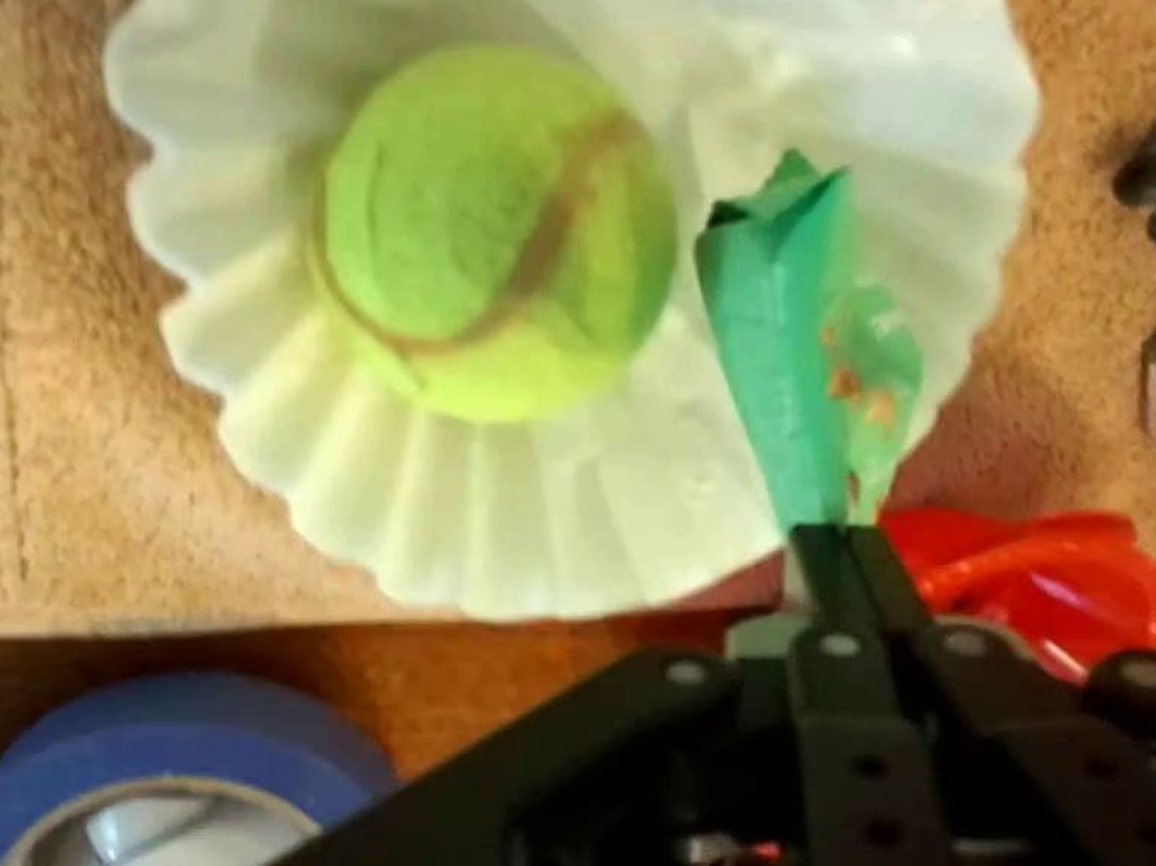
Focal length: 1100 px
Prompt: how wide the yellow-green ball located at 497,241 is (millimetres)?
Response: 56 mm

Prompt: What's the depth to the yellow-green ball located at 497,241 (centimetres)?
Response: 16.6 cm

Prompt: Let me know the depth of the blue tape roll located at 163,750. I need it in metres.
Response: 0.238 m

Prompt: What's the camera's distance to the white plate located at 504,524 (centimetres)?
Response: 22.2 cm

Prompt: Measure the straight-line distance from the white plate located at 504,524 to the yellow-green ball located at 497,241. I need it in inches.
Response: 2.8 in

